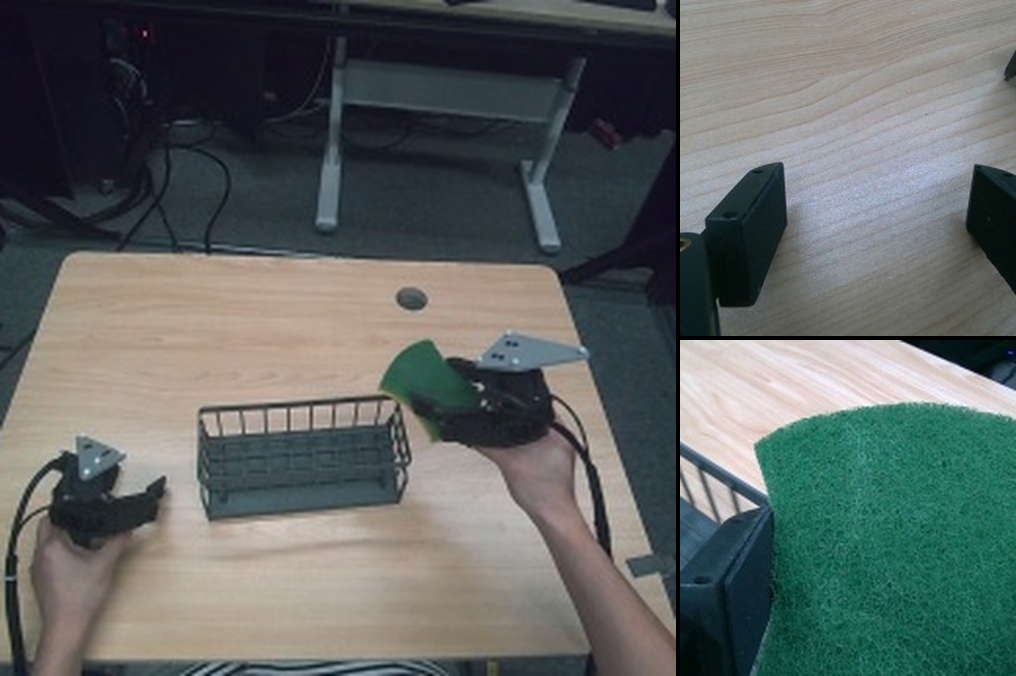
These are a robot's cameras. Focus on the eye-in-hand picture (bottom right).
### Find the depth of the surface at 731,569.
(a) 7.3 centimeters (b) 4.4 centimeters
(a) 7.3 centimeters

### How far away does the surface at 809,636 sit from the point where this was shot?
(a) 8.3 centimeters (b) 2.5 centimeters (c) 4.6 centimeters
(a) 8.3 centimeters

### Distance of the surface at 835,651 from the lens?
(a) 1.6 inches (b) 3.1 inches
(b) 3.1 inches

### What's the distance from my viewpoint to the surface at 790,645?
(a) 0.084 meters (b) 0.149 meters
(a) 0.084 meters

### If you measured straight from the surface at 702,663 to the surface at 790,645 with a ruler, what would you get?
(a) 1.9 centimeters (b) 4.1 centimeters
(a) 1.9 centimeters

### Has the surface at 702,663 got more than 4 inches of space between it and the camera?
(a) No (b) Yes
(a) No

